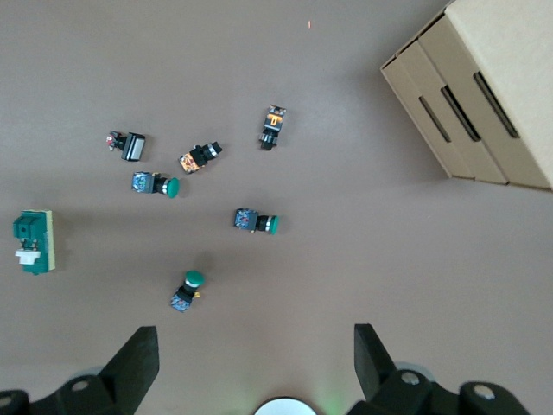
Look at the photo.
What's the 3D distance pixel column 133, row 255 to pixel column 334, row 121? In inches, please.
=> My estimate is 18 in.
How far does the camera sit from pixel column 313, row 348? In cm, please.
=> That's 69 cm.
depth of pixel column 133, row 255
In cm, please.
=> About 66 cm from the camera.
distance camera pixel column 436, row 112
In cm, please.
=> I'd estimate 51 cm.
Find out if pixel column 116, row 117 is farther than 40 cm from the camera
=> Yes
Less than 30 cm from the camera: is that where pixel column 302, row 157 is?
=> No
